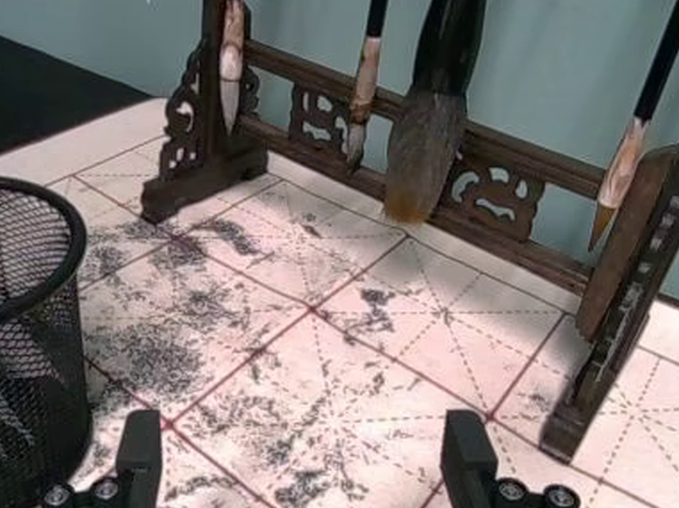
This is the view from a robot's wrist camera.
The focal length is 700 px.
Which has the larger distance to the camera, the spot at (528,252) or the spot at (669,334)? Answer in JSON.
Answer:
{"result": "spot at (669,334)"}
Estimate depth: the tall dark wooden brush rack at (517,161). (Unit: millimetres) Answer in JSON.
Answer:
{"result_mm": 316}
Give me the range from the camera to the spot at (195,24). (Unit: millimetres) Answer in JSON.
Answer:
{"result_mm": 523}
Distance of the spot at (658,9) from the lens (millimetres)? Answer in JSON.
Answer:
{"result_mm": 365}
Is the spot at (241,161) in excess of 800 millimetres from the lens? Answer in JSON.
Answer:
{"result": false}
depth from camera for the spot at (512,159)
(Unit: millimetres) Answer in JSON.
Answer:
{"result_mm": 317}
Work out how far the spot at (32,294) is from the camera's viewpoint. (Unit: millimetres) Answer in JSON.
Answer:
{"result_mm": 208}
